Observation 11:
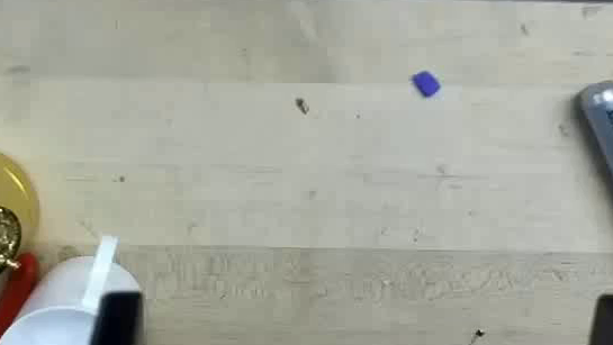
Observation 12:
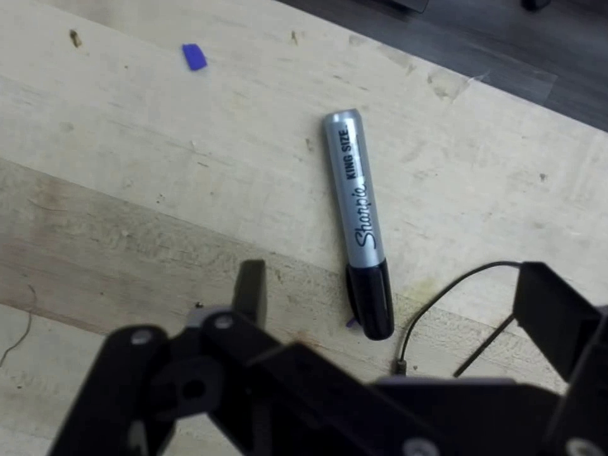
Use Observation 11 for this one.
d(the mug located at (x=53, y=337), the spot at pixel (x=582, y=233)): 29.6cm
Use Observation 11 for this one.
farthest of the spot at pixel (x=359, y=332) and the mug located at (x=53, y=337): The spot at pixel (x=359, y=332)
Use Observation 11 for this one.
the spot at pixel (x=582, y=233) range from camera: 48.2cm
